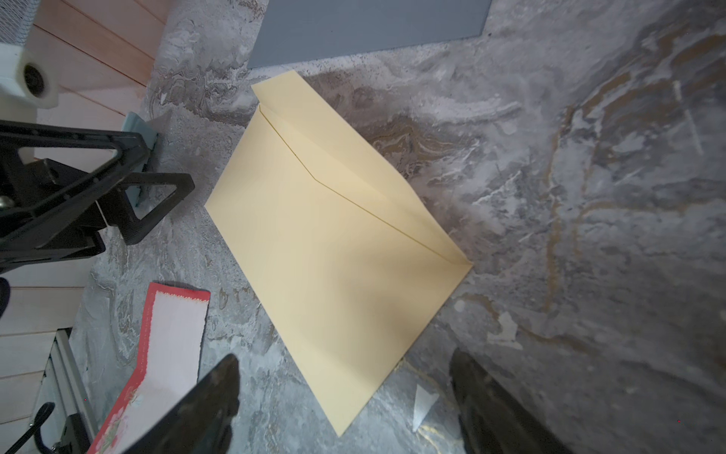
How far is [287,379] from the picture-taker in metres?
0.163

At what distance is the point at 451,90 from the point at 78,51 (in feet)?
1.984

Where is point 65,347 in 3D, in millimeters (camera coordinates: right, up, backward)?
(-473, -192, -423)

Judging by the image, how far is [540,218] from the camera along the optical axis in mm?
108

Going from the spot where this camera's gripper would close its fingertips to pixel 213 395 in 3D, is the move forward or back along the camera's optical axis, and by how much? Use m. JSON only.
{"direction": "back", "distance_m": 0.019}

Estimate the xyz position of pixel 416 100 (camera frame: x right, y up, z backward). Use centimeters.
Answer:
(4.0, 6.8, -15.0)

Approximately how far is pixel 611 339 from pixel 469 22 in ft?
0.507

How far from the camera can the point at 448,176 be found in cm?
13.2

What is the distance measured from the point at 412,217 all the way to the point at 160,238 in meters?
0.309

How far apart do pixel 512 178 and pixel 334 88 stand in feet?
0.444

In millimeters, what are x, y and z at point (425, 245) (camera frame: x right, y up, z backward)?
(40, -10, -132)

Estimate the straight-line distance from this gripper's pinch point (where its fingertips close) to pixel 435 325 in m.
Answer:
0.049

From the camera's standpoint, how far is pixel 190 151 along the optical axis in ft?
0.994

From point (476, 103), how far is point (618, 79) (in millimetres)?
52

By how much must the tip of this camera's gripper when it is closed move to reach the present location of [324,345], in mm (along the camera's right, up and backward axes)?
(-15, -18, -58)

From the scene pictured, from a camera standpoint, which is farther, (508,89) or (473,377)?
(508,89)

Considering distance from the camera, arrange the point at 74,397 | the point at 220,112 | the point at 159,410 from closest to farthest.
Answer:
1. the point at 159,410
2. the point at 220,112
3. the point at 74,397

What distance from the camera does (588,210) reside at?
100 millimetres

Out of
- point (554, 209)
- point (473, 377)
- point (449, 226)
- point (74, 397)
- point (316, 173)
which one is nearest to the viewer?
point (473, 377)

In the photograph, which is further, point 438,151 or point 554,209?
point 438,151

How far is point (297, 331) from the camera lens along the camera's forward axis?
166mm

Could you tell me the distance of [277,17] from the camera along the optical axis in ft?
0.825

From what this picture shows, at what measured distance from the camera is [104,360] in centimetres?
32.5

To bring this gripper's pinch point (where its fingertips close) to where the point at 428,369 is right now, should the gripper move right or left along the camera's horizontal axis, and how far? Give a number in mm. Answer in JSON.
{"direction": "right", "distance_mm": 38}

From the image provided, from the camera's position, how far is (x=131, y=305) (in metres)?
0.313

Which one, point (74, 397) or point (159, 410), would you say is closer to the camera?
point (159, 410)

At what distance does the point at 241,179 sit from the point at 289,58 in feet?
0.362
